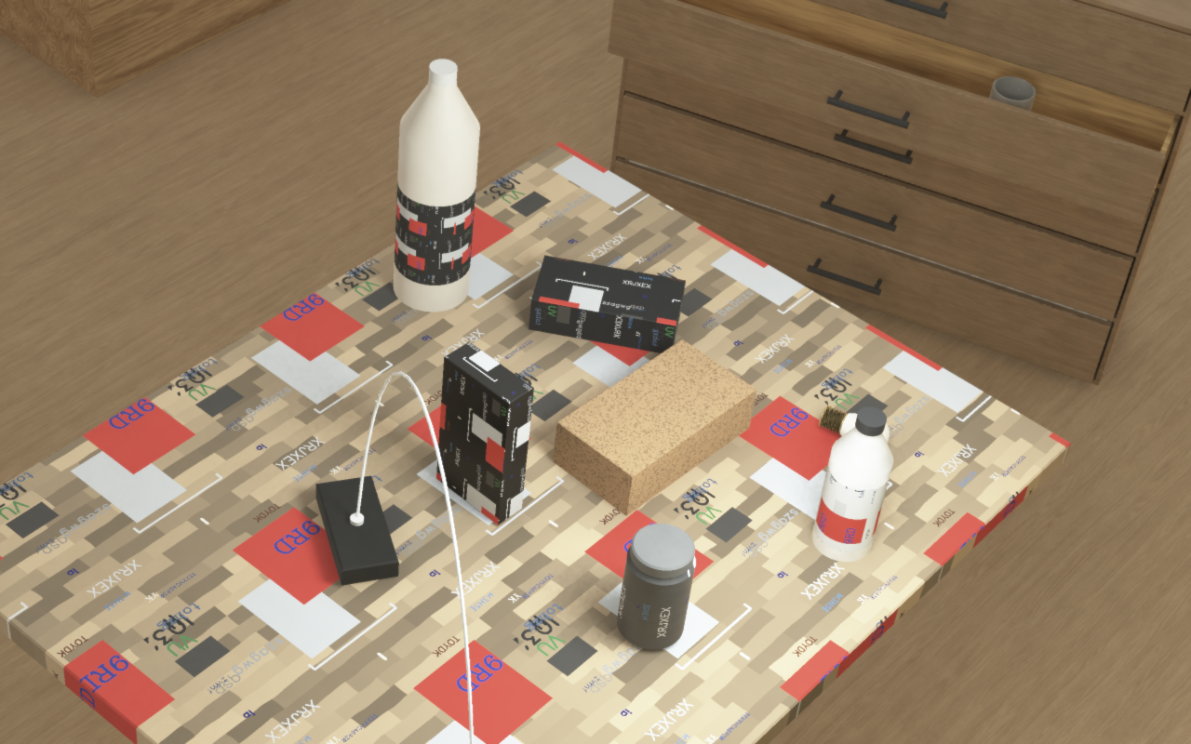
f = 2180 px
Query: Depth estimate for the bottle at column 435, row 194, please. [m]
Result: 2.41 meters
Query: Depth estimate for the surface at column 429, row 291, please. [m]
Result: 2.50 meters
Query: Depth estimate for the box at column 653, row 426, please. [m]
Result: 2.33 meters
